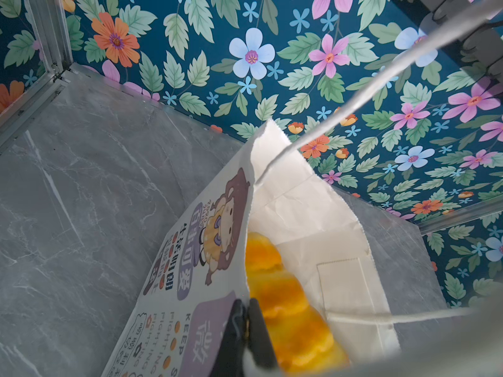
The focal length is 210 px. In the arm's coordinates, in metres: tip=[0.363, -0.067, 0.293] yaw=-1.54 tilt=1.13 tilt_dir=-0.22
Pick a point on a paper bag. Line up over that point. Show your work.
Paper bag: at (170, 338)
Going straight down, the gripper lands at: (155, 335)
Error right in the image ≈ -0.017 m (measured in the arm's xy plane; from this camera angle, the point appears right of the landing spot)
Error up in the image ≈ -0.007 m
Image right, in the arm's axes = (cos(yaw), sin(yaw)) = (cos(-1.54), sin(-1.54)) = (0.031, -1.000)
Image up, in the arm's axes = (-sin(yaw), cos(yaw)) = (1.000, 0.031)
Move = error right × image right + error up × image up = -0.017 × (0.031, -1.000) + (-0.007) × (1.000, 0.031) = (-0.008, 0.017) m
Target = tip + move = (0.363, -0.067) + (-0.008, 0.017) = (0.355, -0.050) m
Length of the move = √((-0.008)² + 0.017²) = 0.019 m
Lined up before moving (within 0.02 m)? 0.019 < 0.02, so yes
